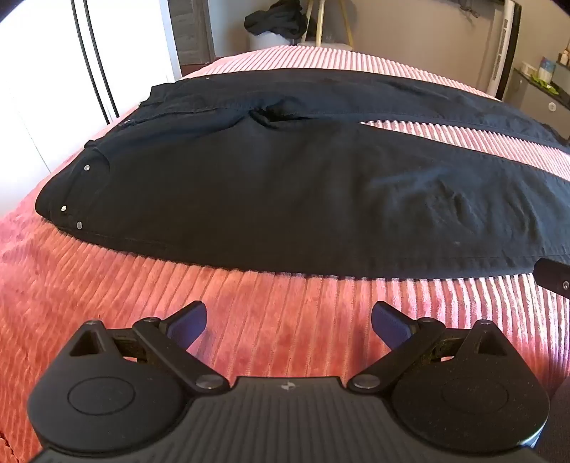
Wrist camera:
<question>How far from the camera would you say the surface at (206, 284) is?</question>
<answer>206 mm</answer>
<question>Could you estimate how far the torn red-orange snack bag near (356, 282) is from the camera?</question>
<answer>There isn't a torn red-orange snack bag in this view.</answer>
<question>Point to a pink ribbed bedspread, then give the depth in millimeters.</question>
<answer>(249, 321), 188 mm</answer>
